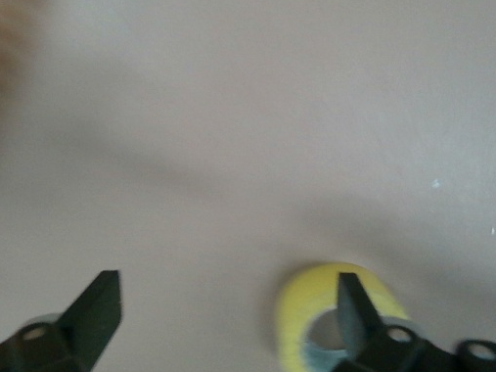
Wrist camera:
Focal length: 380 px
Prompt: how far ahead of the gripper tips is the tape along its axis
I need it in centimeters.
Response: 15.4 cm.

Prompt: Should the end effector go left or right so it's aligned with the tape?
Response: Right.

